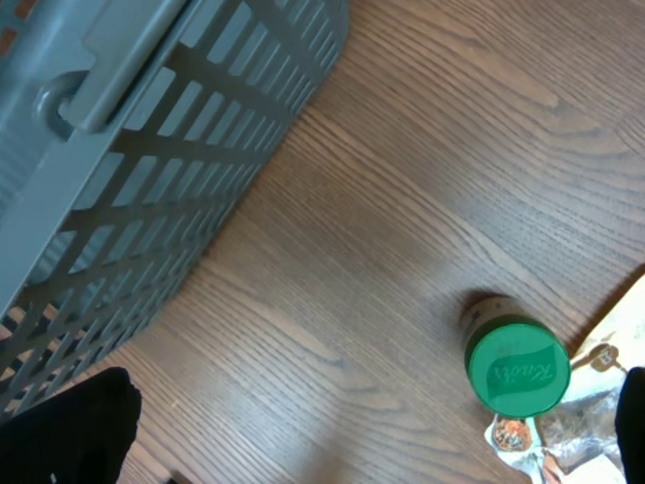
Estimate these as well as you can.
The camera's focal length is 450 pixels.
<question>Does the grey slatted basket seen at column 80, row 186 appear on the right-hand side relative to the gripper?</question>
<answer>no</answer>
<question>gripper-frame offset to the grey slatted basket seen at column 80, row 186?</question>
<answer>88 mm left / 24 mm up / 64 mm forward</answer>
